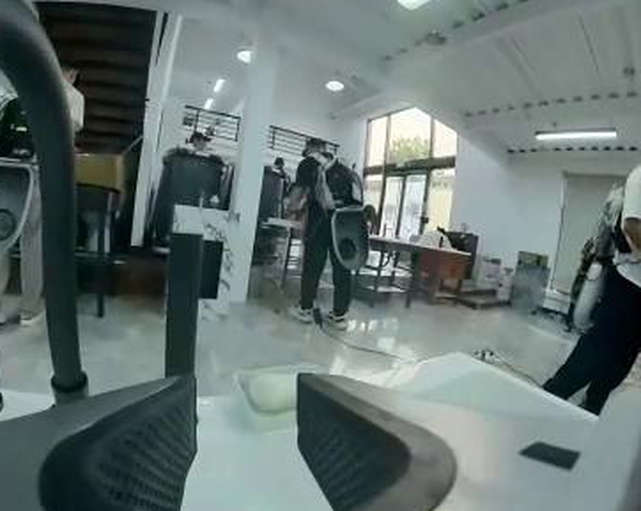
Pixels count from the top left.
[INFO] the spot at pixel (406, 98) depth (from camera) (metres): 5.10
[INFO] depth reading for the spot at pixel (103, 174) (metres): 2.35
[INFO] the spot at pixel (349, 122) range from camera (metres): 9.57
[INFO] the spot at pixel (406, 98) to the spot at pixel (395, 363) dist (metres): 4.99
